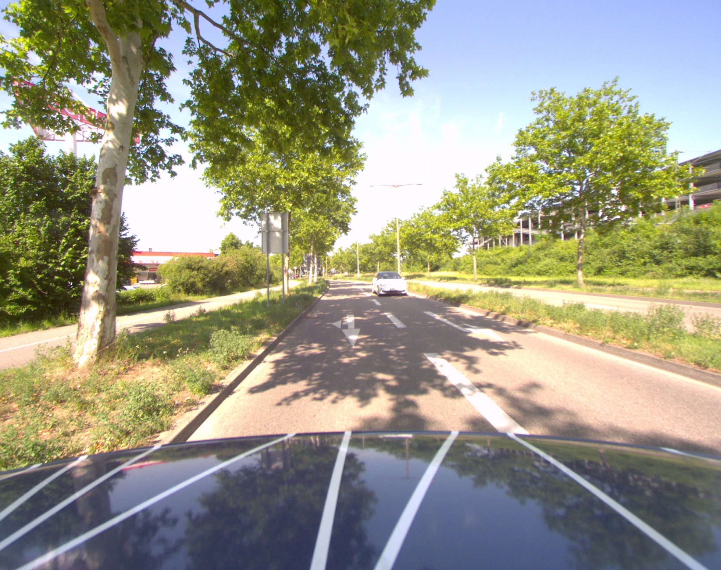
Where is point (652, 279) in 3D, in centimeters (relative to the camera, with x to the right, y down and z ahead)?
(2294, -44, 2587)

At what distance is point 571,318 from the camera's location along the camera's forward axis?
7516 millimetres

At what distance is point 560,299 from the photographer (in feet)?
52.6

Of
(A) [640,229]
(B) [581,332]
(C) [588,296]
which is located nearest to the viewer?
(B) [581,332]

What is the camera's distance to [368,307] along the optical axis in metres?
14.5

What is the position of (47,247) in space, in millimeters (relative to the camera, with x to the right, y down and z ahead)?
(-10957, -1308, 10565)

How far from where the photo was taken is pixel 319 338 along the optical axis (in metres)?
8.23

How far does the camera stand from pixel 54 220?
11.0 meters

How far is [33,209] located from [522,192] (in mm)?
24299

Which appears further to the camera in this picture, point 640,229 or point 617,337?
point 640,229

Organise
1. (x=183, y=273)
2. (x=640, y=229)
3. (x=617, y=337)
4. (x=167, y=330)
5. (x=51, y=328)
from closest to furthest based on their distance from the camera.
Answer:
(x=617, y=337)
(x=167, y=330)
(x=51, y=328)
(x=183, y=273)
(x=640, y=229)

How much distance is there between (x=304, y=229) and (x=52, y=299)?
20187mm

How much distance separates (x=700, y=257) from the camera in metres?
24.4

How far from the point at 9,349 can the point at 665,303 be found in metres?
21.3

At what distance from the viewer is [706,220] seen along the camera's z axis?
30.1 meters

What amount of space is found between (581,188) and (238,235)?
5093 centimetres

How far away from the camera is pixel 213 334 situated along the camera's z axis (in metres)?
8.51

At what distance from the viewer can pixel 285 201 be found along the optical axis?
19.1 m

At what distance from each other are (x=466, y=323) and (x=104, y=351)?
868cm

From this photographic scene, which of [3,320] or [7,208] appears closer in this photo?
[3,320]

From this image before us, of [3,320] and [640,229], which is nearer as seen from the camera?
[3,320]

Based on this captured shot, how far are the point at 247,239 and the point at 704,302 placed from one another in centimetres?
6358

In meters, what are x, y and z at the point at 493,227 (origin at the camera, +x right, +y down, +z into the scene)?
(14.09, -6.17, 34.00)
